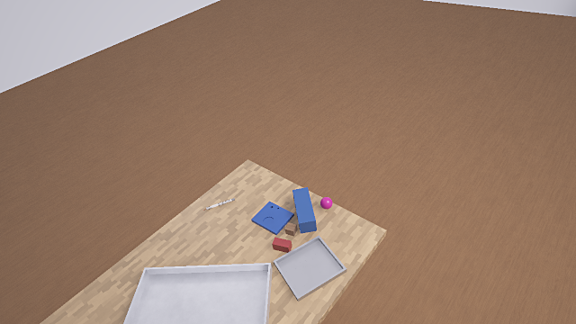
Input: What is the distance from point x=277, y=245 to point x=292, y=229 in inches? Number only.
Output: 2.9
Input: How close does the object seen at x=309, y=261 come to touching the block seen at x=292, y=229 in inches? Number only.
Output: 2.1
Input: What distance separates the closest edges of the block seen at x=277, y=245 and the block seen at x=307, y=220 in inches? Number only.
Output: 2.1
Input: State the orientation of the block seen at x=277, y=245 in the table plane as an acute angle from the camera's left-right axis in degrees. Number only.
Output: 19
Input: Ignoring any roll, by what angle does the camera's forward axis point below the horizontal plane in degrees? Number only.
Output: 41
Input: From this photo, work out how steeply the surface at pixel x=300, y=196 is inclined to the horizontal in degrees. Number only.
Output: 0
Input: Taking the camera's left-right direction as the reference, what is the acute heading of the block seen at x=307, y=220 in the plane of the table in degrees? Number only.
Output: 83
